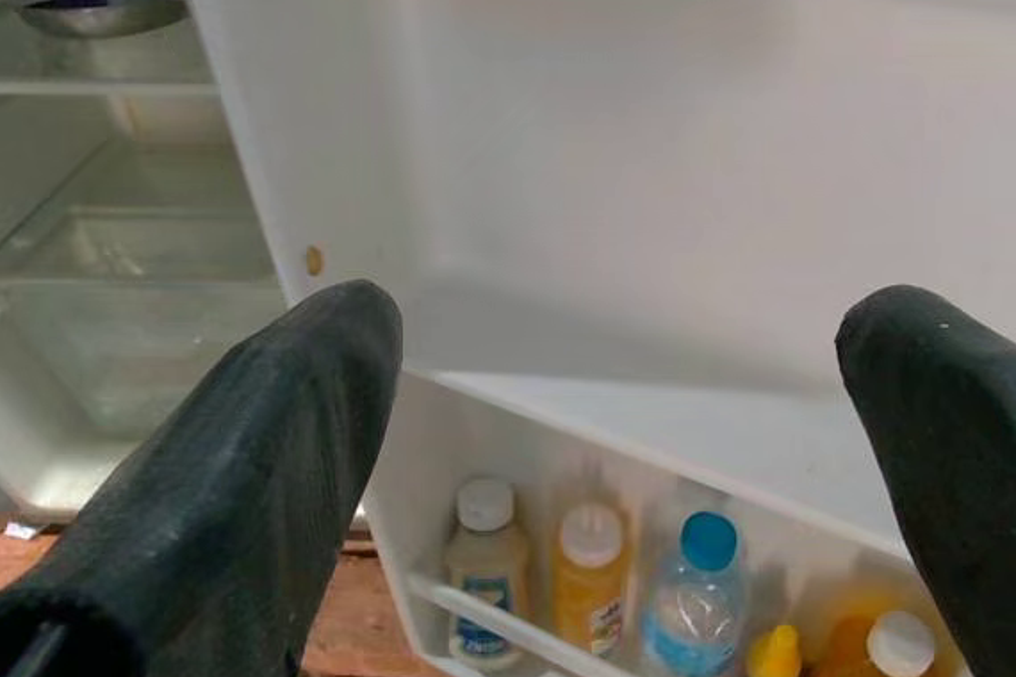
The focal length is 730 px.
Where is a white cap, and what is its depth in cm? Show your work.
Pixel: (902, 644)
Endpoints: (879, 668), (923, 624)
Size in pixels = √((923 − 879)² + (668 − 624)²) = 62 px
Actual size ≈ 3.3 cm
Depth = focal length × actual size / size in pixels = 730 × 3.3 / 62 = 38.9 cm
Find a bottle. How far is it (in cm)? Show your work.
Pixel: (589, 576)
Endpoints: (583, 647), (596, 504)
Size in pixels = √((596 − 583)² + (647 − 504)²) = 144 px
Actual size ≈ 9.6 cm
Depth = focal length × actual size / size in pixels = 730 × 9.6 / 144 = 48.7 cm
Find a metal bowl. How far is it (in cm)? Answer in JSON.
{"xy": [82, 15], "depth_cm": 55.7}
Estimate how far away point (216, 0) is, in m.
0.238
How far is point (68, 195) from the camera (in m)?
0.745
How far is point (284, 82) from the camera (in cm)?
27.6
